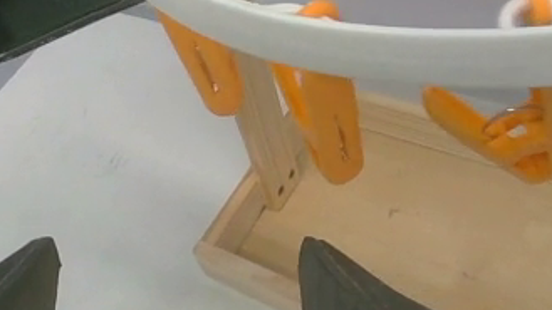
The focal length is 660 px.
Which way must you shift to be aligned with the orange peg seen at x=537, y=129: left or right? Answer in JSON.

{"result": "right"}

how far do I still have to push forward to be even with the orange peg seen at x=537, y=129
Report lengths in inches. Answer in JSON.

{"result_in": 1.0}

